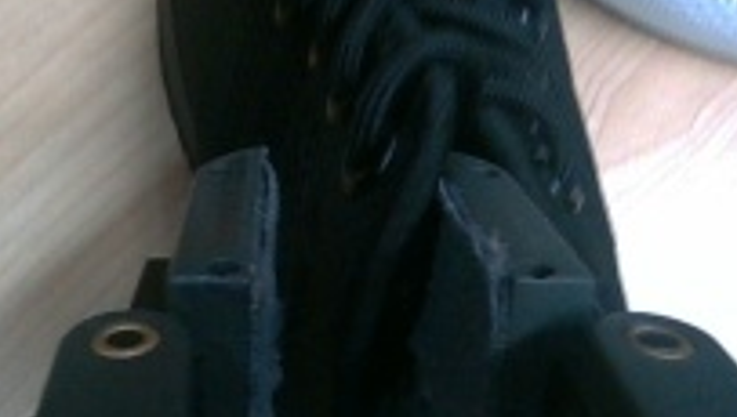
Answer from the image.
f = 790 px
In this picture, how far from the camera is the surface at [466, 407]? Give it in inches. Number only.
3.4

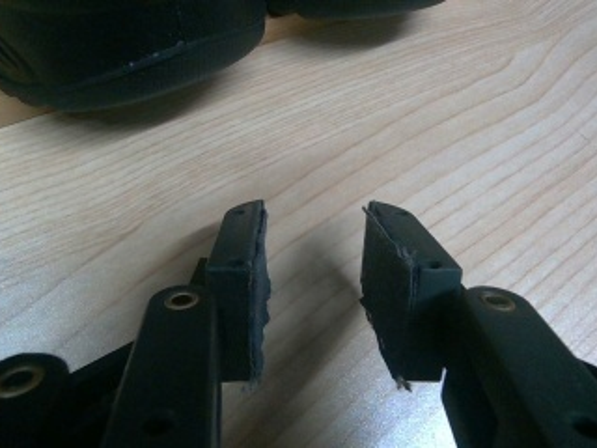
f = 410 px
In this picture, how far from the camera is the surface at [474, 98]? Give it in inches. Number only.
6.2

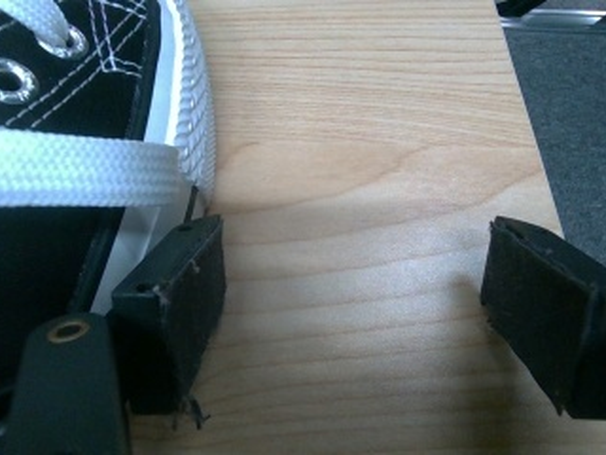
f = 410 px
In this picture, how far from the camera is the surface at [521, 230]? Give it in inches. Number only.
3.3

